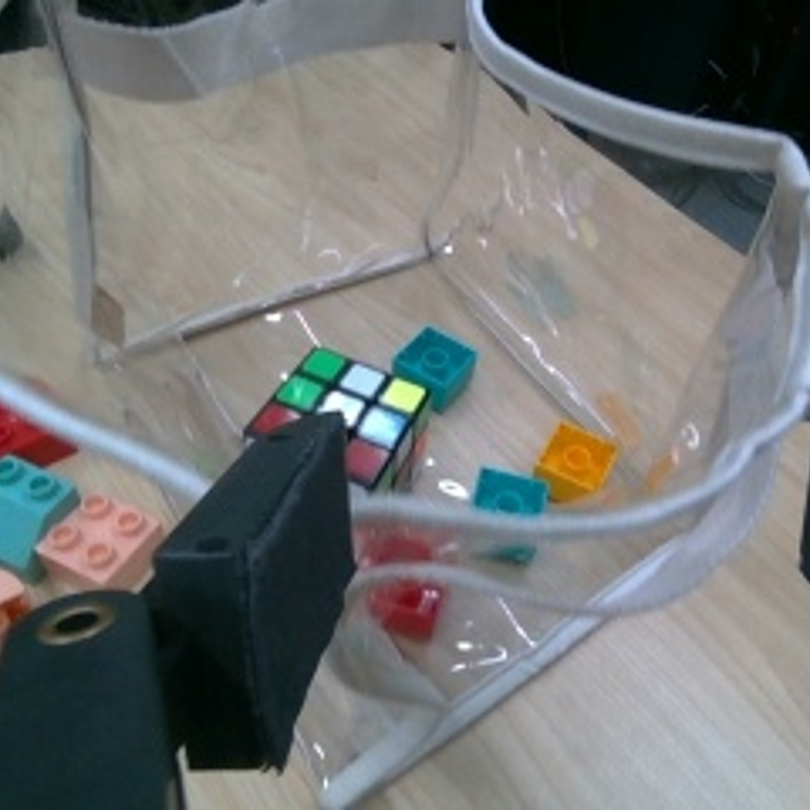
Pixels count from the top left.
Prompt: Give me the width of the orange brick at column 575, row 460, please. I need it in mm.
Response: I'd put it at 34 mm.

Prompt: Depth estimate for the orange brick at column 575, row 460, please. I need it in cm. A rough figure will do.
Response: Roughly 35 cm from the viewpoint.

